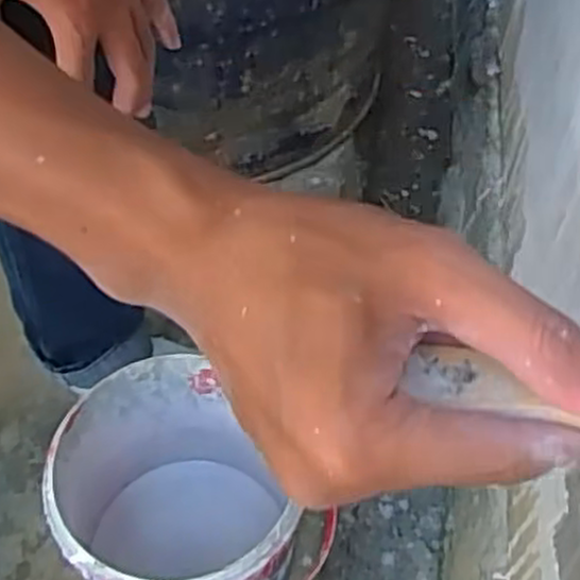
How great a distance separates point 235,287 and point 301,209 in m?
0.03

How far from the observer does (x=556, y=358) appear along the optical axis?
20.1 centimetres

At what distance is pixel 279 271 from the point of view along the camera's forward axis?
0.690ft

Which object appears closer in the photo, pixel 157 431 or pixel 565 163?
pixel 565 163

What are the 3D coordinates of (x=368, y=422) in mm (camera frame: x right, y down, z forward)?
(19, 31, 195)

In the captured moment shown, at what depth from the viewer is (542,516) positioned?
59.5 centimetres

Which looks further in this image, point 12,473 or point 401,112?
point 401,112

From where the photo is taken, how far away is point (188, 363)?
645 mm

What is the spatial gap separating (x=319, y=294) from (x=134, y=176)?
0.197 feet

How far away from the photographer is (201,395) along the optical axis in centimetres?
68.8

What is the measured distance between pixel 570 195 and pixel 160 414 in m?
0.38

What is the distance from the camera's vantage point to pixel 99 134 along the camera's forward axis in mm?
220

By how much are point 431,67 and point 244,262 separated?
48.82 inches

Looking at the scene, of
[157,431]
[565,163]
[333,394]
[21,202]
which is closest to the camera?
[333,394]

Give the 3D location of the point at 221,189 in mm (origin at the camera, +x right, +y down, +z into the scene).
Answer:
(-19, -27, 224)

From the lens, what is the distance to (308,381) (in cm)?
20.1

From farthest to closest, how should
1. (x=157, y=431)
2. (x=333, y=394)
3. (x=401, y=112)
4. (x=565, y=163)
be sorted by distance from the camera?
(x=401, y=112) → (x=157, y=431) → (x=565, y=163) → (x=333, y=394)

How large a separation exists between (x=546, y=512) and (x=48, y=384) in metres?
0.50

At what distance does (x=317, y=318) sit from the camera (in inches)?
8.03

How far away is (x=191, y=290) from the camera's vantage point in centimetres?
22.6

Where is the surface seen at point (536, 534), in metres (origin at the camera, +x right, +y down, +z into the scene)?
(0.184, 0.182, 0.608)

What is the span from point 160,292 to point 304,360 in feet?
0.18
